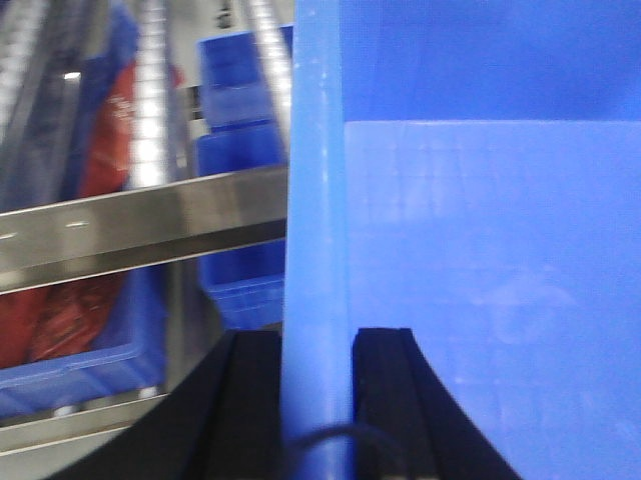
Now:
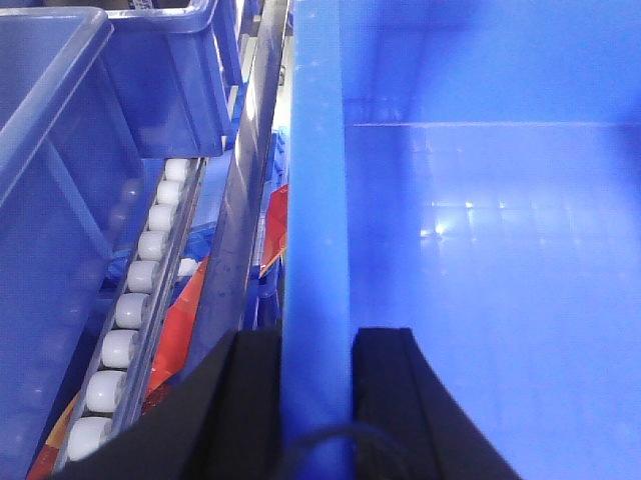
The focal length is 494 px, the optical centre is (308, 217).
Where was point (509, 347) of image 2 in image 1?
[491, 247]
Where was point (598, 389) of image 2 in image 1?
[569, 282]
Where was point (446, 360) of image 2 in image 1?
[435, 258]
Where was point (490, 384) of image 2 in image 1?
[473, 276]
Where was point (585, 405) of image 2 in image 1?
[557, 294]
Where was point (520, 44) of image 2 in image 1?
out of view
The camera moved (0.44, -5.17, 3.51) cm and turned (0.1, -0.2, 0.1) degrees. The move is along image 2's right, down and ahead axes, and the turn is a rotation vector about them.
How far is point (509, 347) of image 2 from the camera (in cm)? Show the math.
Match in image 1: (491, 247)
Lens distortion: small
Without the rotation = (491, 247) rotated by (-0.1, 0.2, -0.1) degrees = (493, 248)
Shift in y = 248 - 347 = -99 px
Pixels from centre = 248 - 217 = 31 px
Depth = (focal length · move down - pixels from centre · move ahead) / shift = (494 · (-5.17) - 31 · 3.51) / (-99) = (-2553.98 - 108.81) / (-99) = -2662.79 / (-99) = 26.9 cm
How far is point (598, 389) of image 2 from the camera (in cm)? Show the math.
Match in image 1: (569, 282)
Lens distortion: small
Without the rotation = (569, 282) rotated by (-0.1, 0.2, -0.1) degrees = (571, 283)
Shift in y = 283 - 389 = -106 px
Pixels from centre = 283 - 217 = 66 px
Depth = (focal length · move down - pixels from centre · move ahead) / shift = (494 · (-5.17) - 66 · 3.51) / (-106) = (-2553.98 - 231.66) / (-106) = -2785.64 / (-106) = 26.3 cm
